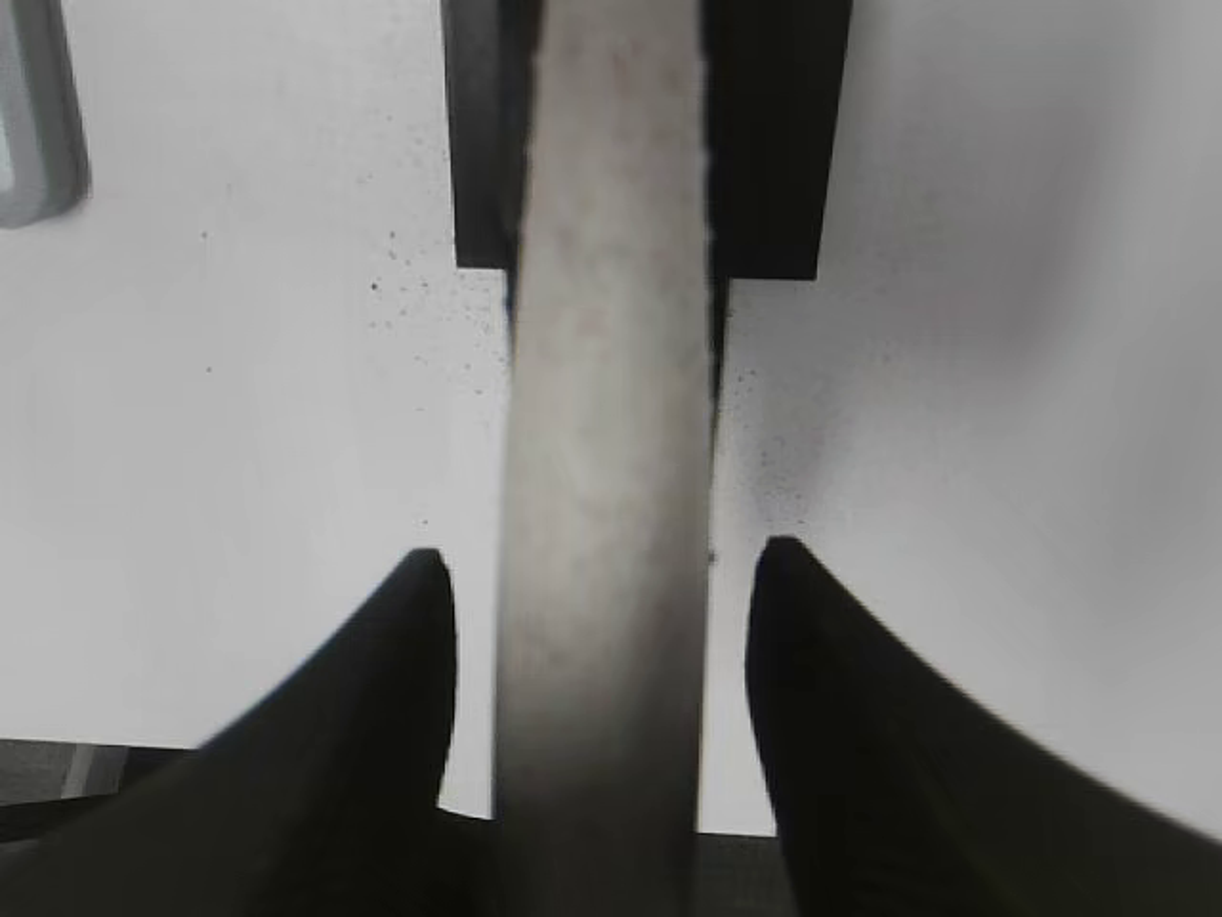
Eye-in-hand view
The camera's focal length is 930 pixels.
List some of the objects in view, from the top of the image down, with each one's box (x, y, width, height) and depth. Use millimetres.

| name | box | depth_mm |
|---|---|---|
| gray metal object | [0, 0, 88, 227] | 196 |
| black rectangular object | [441, 0, 411, 279] | 181 |

